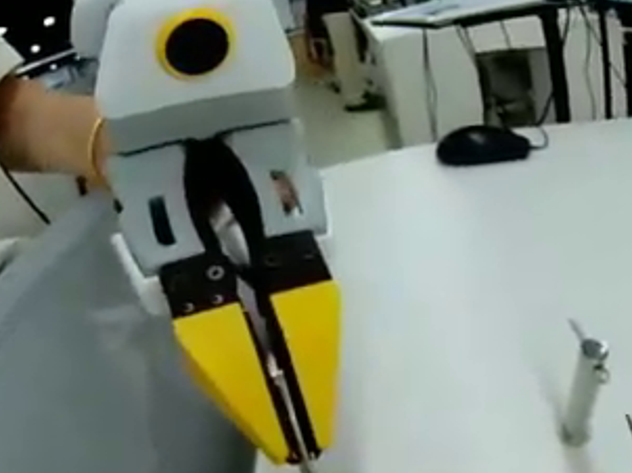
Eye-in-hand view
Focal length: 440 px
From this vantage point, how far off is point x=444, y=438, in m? approx. 0.206 m
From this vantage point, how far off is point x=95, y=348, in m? approx. 0.243 m
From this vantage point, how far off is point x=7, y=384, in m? approx. 0.180 m
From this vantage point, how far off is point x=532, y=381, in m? approx. 0.220 m
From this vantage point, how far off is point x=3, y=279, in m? approx. 0.211 m
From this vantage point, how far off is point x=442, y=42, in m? approx. 1.802 m
